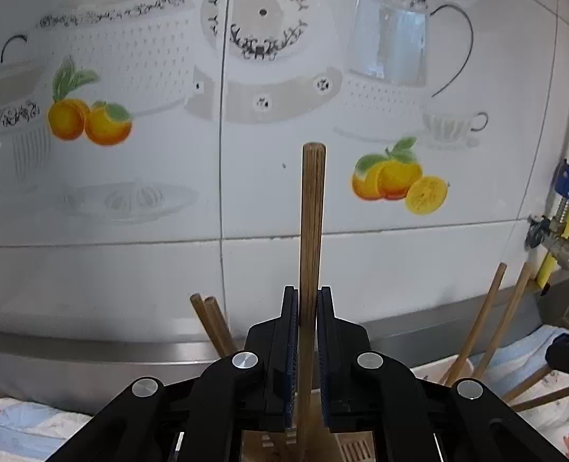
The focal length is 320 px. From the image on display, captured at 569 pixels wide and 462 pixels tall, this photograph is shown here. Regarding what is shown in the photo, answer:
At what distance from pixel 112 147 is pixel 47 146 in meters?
0.05

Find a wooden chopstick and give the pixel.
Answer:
[313,222]

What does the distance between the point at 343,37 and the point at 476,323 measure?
0.815 feet

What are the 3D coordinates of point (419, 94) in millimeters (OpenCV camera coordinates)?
(103, -105, 219)

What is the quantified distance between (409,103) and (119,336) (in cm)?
32.7

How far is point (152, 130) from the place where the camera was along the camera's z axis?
0.638ft

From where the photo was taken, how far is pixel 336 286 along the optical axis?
11.55 inches

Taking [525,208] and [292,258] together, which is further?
[525,208]

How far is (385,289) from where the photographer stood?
312 mm

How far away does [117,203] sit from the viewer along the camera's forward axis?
213 millimetres

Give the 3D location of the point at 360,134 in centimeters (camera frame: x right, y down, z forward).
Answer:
(5.5, -7.0, 22.7)

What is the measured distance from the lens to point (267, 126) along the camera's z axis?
0.21 metres

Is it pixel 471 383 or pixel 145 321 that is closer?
pixel 471 383

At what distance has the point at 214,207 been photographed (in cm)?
23.1

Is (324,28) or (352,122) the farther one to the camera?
(352,122)

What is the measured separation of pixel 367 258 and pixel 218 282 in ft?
0.43

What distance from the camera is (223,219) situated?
0.780 feet

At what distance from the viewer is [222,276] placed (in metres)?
0.26
